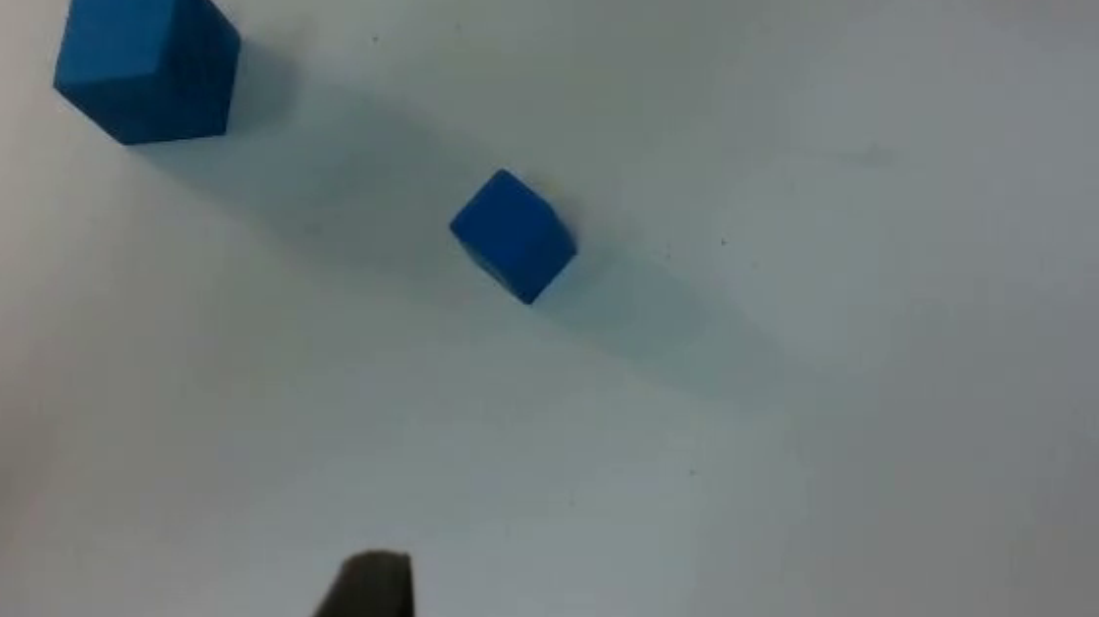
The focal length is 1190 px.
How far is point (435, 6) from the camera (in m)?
0.491
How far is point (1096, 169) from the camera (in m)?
0.383
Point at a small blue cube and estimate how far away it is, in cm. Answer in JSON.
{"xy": [514, 238], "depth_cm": 40.5}
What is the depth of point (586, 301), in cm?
41.9
